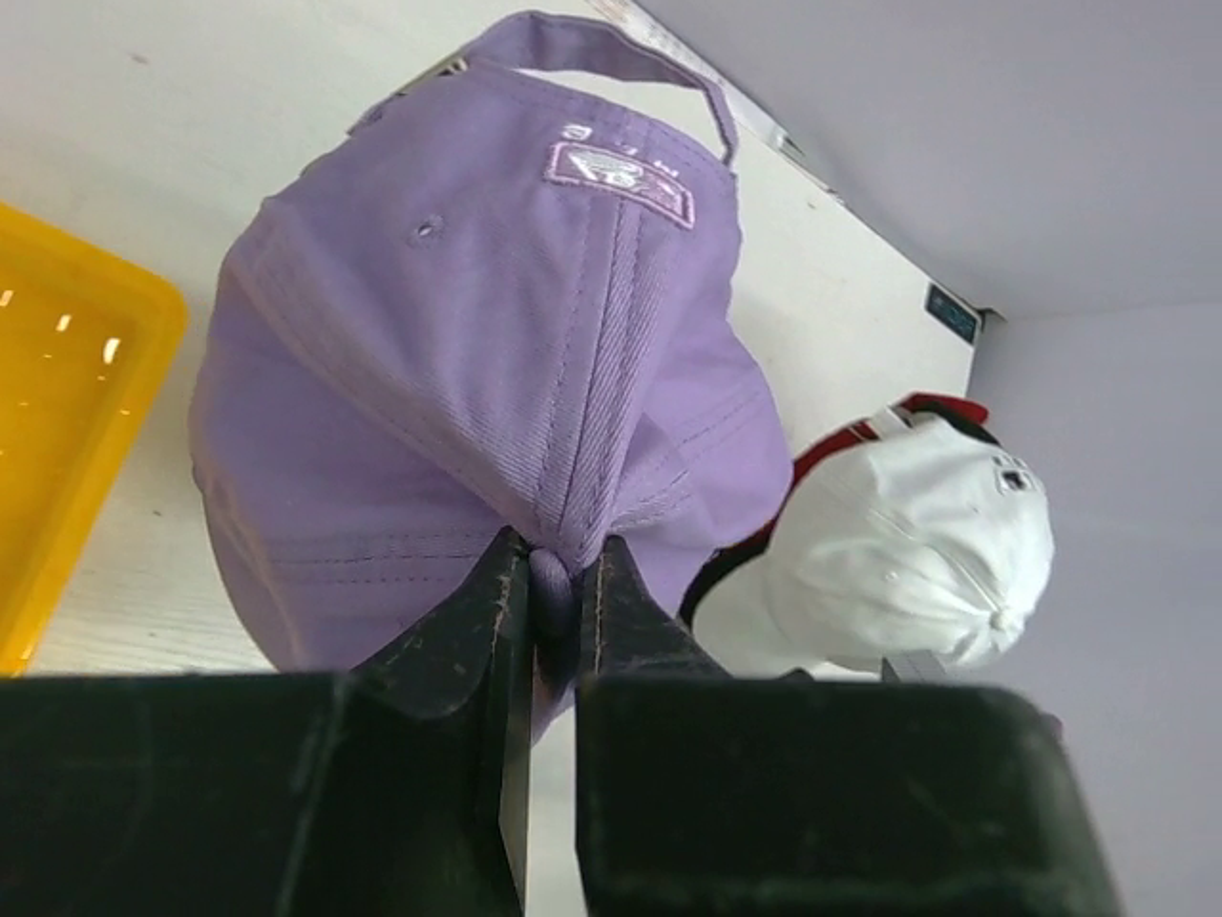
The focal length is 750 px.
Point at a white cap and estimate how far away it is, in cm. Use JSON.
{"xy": [909, 545], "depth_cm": 43.4}
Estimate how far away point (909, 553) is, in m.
0.43
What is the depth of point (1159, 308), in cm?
79.2
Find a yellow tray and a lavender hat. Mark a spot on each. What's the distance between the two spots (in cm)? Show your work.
Yellow tray: pixel (90, 325), depth: about 38.1 cm
Lavender hat: pixel (472, 339), depth: about 15.0 cm
Offset in the image plane: about 24.0 cm
Depth offset = 38.1 - 15.0 = 23.1 cm
Straight-line distance = sqrt(offset in the image plane^2 + depth offset^2) = sqrt(24.0^2 + 23.1^2) = 33.3 cm
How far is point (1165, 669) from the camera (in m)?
0.70
